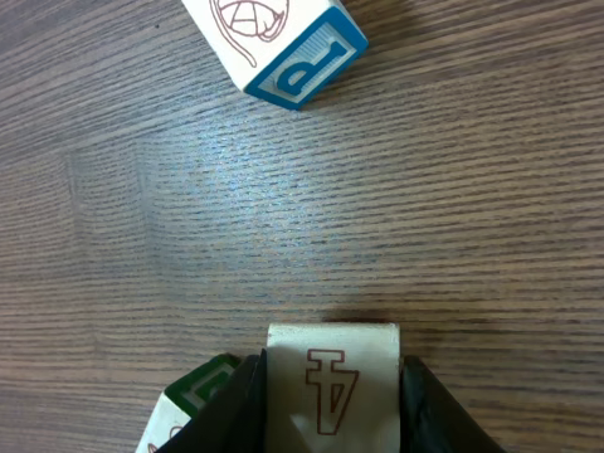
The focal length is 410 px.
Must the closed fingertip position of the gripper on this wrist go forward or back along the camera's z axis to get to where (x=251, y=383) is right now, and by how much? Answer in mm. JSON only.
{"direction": "back", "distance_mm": 17}

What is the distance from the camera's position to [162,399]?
11.8 cm

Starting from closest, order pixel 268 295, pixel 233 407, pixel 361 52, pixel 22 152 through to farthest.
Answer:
pixel 233 407 → pixel 361 52 → pixel 268 295 → pixel 22 152

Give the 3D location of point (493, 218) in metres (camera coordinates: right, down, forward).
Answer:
(0.051, -0.002, 0.104)

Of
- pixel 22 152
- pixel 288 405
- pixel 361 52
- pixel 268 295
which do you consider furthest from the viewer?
pixel 22 152

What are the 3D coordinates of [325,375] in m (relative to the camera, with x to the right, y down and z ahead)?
(0.005, 0.032, 0.089)

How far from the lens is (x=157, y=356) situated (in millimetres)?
159

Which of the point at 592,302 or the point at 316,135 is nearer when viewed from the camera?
the point at 592,302

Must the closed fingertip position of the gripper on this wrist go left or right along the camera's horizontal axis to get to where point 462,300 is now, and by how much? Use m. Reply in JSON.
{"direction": "right", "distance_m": 0.037}

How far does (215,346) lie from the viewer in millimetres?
147

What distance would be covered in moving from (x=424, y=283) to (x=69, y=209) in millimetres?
141

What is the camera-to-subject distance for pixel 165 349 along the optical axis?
0.157 m

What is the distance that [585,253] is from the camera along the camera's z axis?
0.315 ft

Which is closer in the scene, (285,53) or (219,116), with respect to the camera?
(285,53)

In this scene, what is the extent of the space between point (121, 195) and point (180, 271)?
0.037 meters

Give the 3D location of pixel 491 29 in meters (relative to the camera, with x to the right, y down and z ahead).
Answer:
(0.048, -0.050, 0.100)

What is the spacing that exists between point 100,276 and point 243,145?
0.083 m

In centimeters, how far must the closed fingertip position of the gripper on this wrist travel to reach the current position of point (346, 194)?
5.2

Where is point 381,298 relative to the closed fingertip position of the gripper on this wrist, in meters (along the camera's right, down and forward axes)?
(0.016, -0.013, 0.025)

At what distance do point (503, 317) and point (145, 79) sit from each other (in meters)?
0.140

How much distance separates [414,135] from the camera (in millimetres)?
111

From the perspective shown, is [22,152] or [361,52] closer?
[361,52]

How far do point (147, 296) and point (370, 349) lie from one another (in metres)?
0.101

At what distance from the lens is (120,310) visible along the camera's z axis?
0.164 meters

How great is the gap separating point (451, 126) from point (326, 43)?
0.039 m

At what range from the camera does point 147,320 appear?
15.9cm

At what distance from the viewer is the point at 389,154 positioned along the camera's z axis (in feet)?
0.375
